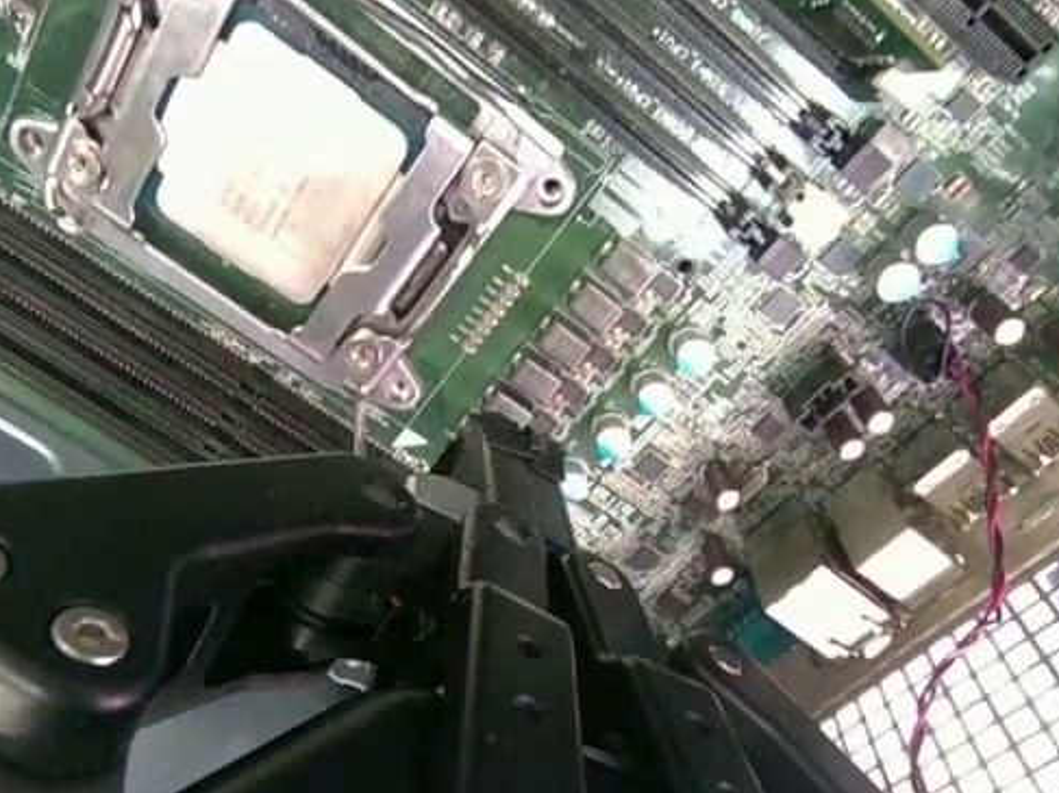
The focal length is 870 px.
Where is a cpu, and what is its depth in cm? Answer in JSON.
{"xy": [281, 161], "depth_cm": 17.0}
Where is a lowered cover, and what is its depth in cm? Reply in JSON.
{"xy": [138, 142], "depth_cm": 17.1}
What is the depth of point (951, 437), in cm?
18.2
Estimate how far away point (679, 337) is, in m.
0.18
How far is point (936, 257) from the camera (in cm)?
16.5
